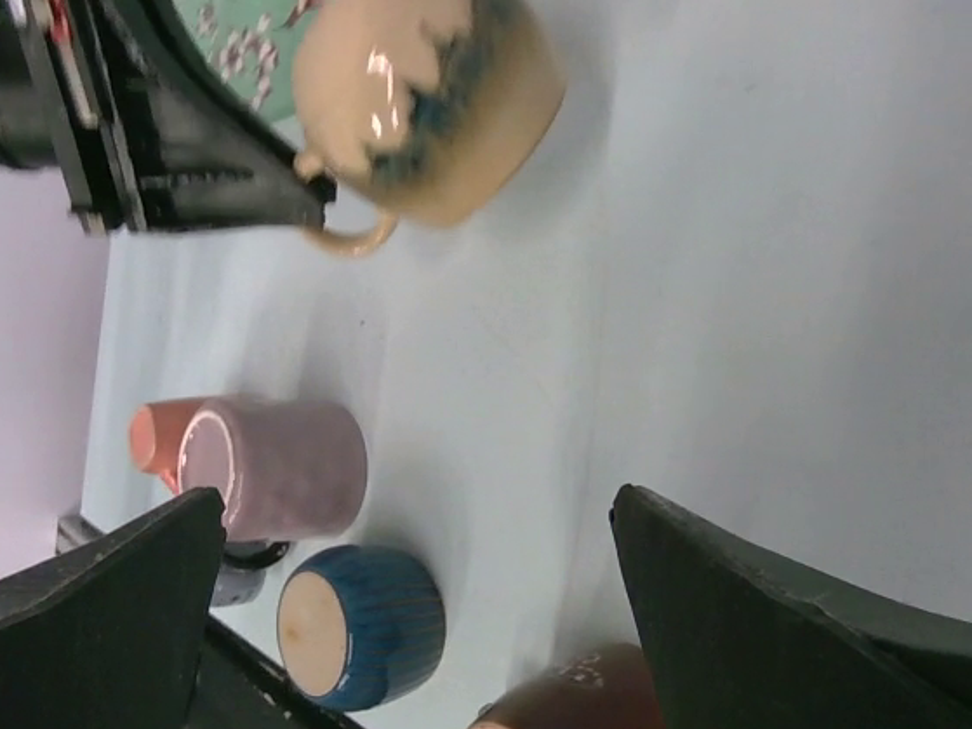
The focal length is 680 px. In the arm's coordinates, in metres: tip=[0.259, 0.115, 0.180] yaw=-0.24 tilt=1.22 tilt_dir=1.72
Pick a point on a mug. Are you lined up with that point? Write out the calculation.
Mug: at (425, 100)
Where the gripper would land if it went straight down: (730, 512)
Gap right in the image ≈ -0.046 m
Gap up in the image ≈ 0.143 m
Image right, in the arm's axes = (cos(yaw), sin(yaw)) = (cos(-0.24), sin(-0.24)) = (0.971, -0.238)
Image up, in the arm's axes = (-sin(yaw), cos(yaw)) = (0.238, 0.971)
Move = gap right · image right + gap up · image up = -0.046 · (0.971, -0.238) + 0.143 · (0.238, 0.971) = (-0.011, 0.150) m
New position = tip + move = (0.259, 0.115) + (-0.011, 0.150) = (0.248, 0.265) m
Length of the move = √((-0.011)² + 0.150²) = 0.150 m
Lined up (within 0.02 m)? 0.150 ≥ 0.02, so no
